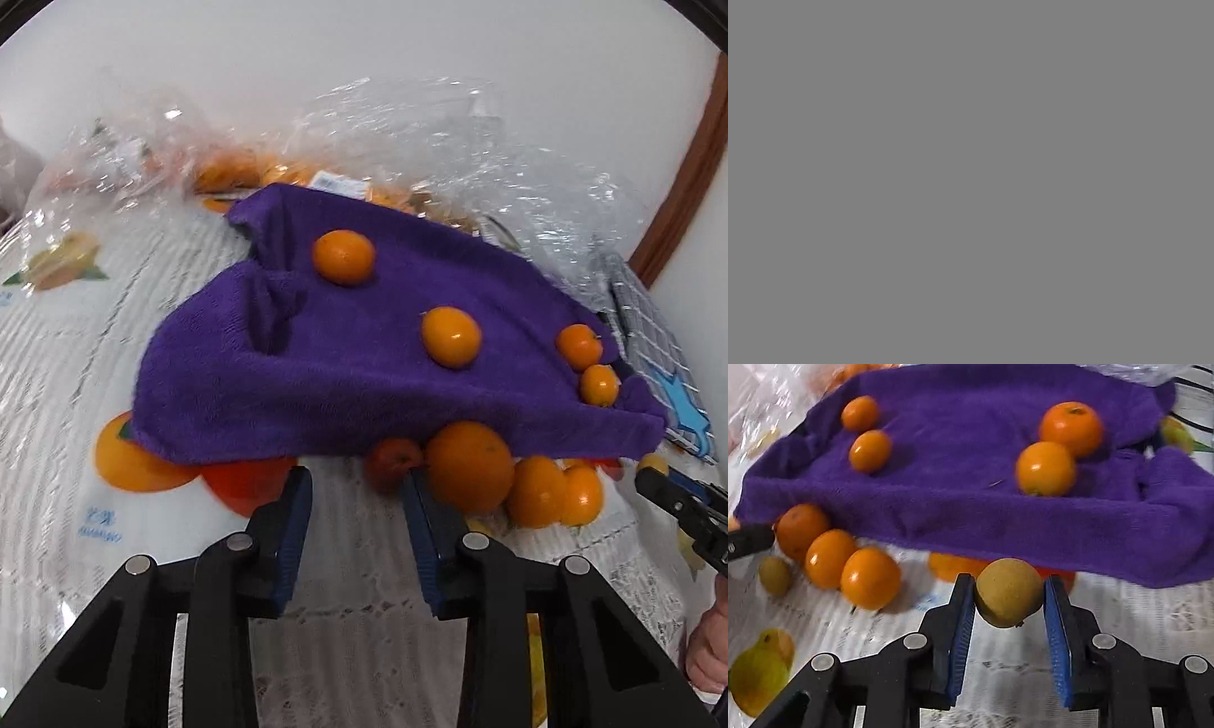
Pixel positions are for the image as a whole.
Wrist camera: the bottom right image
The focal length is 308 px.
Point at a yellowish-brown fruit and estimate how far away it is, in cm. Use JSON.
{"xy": [1008, 592], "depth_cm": 10.3}
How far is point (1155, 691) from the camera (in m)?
0.061
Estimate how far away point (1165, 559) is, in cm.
13.0
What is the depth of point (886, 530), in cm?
17.3
